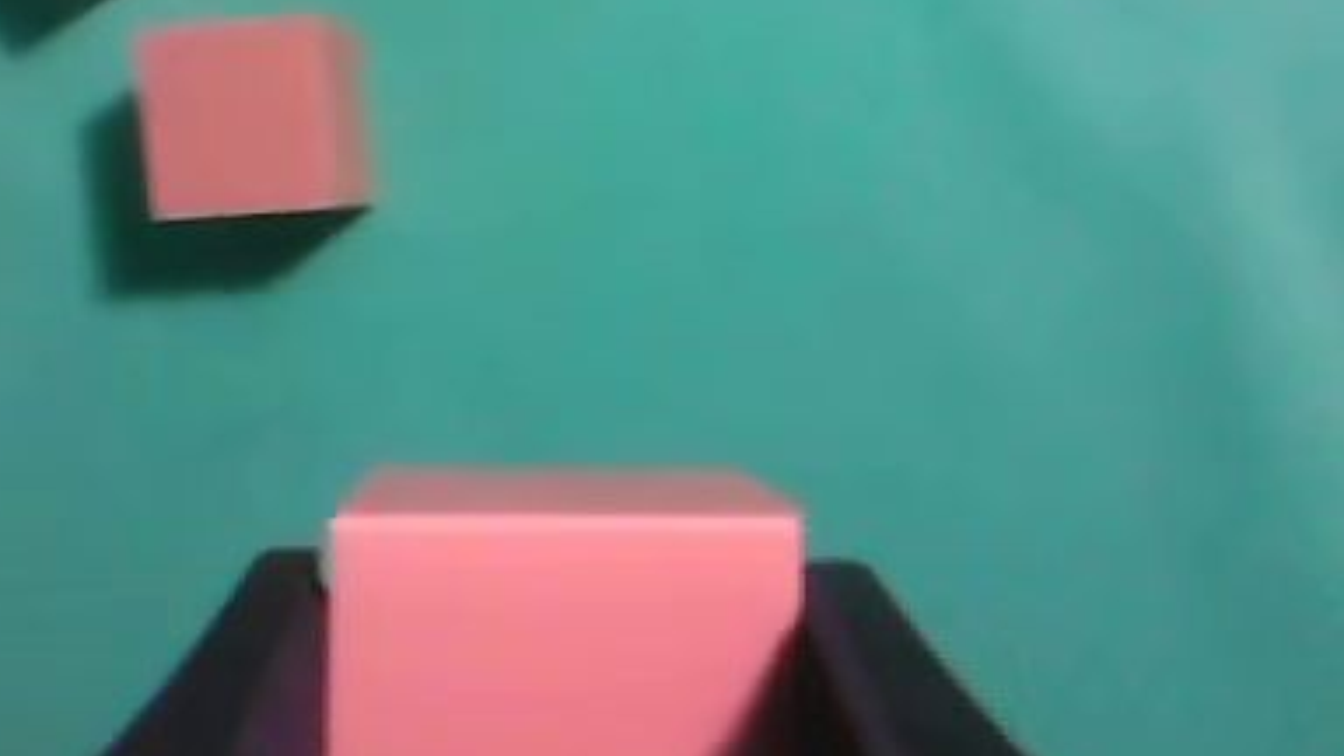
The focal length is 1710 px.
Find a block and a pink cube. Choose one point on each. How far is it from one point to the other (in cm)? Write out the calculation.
Block: at (253, 113), depth: about 26.8 cm
Pink cube: at (554, 659), depth: about 11.0 cm
Gap in the image plane: about 6.3 cm
Depth gap = 26.8 - 11.0 = 15.8 cm
Total distance = sqrt(gap in the image plane^2 + depth gap^2) = sqrt(6.3^2 + 15.8^2) = 17.0 cm
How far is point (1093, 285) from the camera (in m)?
0.287
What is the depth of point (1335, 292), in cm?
28.3
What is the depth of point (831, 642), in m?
0.103
